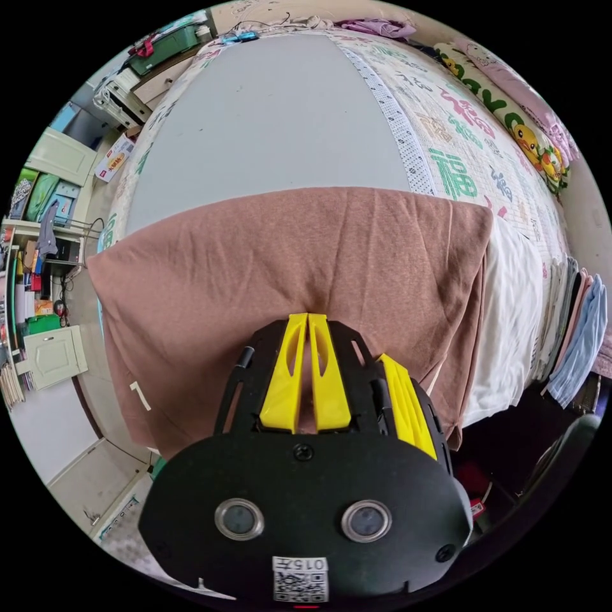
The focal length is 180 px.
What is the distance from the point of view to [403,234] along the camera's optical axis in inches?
5.71

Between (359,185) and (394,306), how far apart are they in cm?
13.1

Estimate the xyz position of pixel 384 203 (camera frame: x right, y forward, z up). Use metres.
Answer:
(0.074, 0.145, 0.106)

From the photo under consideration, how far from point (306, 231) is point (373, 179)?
108mm

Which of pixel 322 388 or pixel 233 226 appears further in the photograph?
pixel 233 226

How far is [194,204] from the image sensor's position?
147mm

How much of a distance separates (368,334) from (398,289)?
0.164 ft

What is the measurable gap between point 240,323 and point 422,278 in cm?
17.7

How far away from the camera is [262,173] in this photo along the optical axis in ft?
0.480

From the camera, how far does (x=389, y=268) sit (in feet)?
0.488

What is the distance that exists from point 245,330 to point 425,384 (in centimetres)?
19.4

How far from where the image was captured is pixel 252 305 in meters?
0.151

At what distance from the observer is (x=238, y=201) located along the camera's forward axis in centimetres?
14.3

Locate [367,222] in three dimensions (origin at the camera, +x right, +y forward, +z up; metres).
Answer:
(0.054, 0.148, 0.083)

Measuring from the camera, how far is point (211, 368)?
14.9 centimetres

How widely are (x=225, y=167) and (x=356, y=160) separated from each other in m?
0.144

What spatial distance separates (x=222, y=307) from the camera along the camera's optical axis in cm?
15.0

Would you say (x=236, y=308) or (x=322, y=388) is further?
(x=236, y=308)

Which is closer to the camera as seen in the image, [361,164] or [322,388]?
[322,388]

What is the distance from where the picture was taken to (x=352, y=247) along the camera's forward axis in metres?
0.148

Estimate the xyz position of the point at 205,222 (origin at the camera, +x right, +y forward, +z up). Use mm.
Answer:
(-101, 144, 87)
